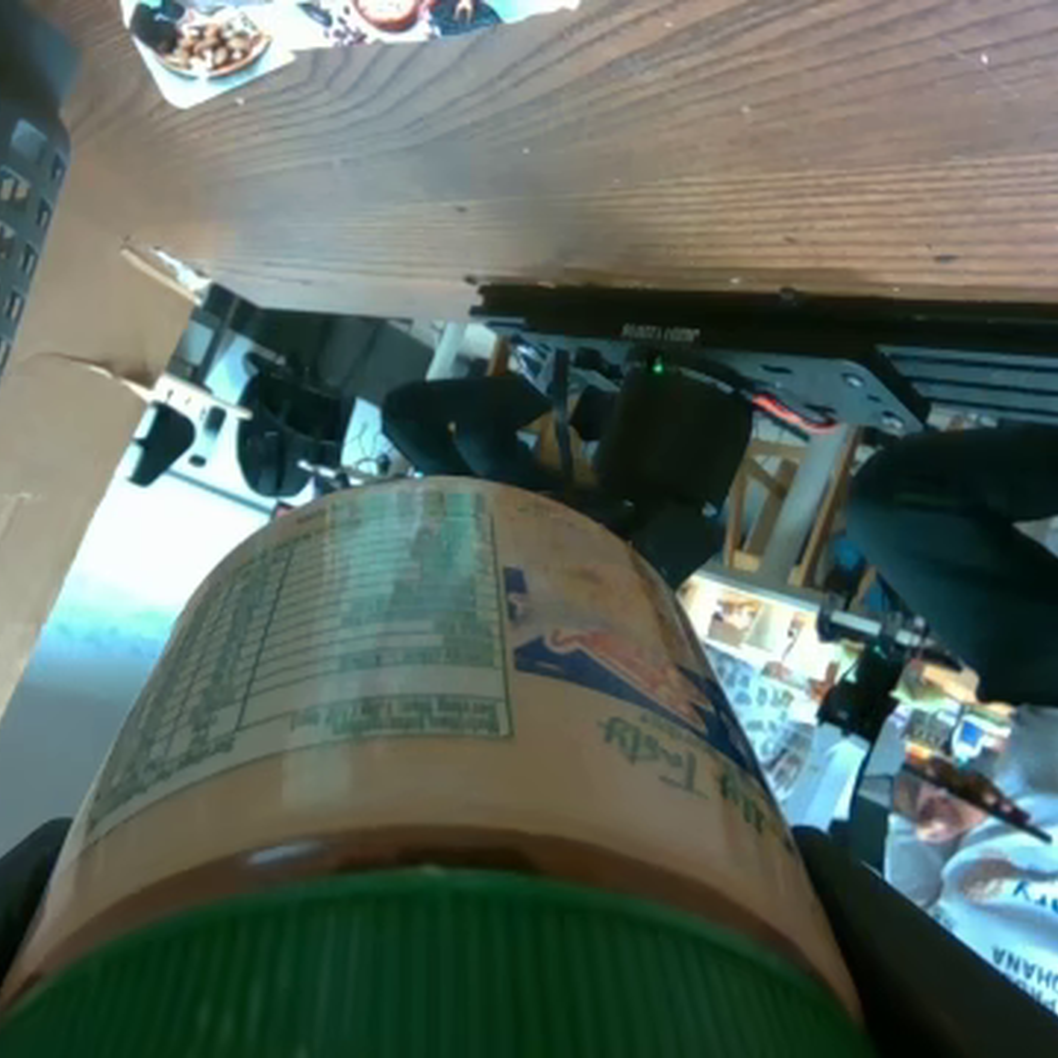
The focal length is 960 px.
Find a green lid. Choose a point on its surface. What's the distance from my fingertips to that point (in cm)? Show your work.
Where the fingertips would meet: at (459, 875), depth: about 9.5 cm
Green lid: at (407, 965), depth: about 5.8 cm
Ahead = object depth - fingertip depth = 5.8 - 9.5 = -3.7 cm
Right of the fingertips: about -0.3 cm
Down from the fingertips: about -0.8 cm
Total distance = sqrt(ahead^2 + right^2 + down^2) = sqrt((-3.7)^2 + (-0.3)^2 + (-0.8)^2) = 3.8 cm
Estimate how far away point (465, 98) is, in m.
0.343
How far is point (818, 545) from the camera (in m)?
1.612
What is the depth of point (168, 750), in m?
0.081
